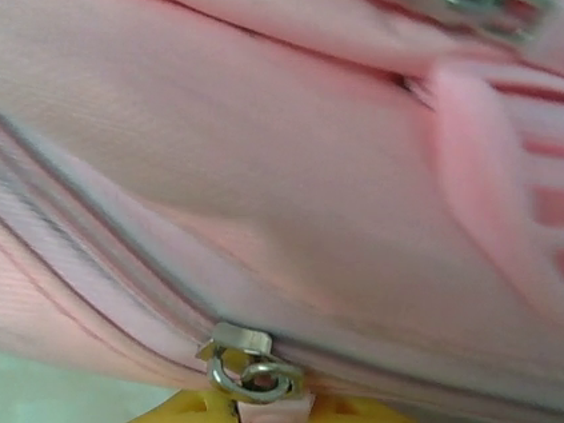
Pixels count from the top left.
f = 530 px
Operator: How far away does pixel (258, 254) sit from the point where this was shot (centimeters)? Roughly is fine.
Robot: The camera is 7 cm from pixel (258, 254).
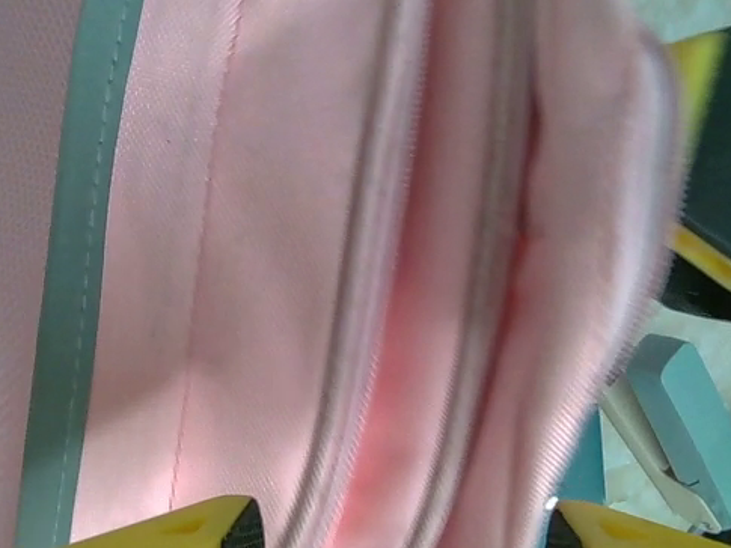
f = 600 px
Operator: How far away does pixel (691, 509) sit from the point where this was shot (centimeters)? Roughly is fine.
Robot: The camera is 38 cm from pixel (691, 509).
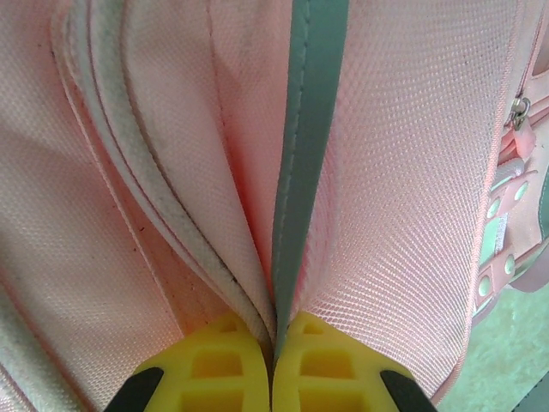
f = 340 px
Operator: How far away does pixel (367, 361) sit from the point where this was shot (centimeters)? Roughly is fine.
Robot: The camera is 7 cm from pixel (367, 361).
